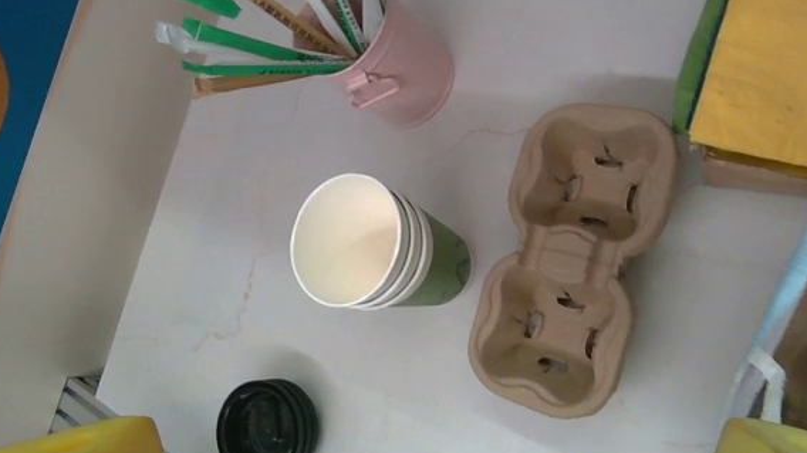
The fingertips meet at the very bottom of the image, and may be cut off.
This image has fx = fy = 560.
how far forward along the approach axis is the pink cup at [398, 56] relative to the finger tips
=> About 39.0 centimetres.
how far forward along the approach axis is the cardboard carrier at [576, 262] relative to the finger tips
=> About 25.9 centimetres.
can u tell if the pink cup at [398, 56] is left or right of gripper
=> Left.
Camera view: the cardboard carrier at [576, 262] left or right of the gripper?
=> Right.
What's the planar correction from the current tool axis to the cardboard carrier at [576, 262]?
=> 9.3 centimetres to the right / 10.3 centimetres down.
